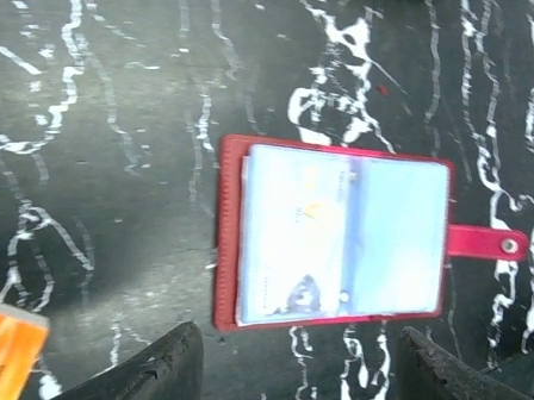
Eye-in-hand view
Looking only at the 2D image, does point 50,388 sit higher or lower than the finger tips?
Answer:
Lower.
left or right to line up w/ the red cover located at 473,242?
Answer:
Right.
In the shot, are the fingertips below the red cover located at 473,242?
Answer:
Yes.
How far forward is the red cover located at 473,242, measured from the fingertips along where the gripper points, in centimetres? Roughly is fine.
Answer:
Around 16 cm.
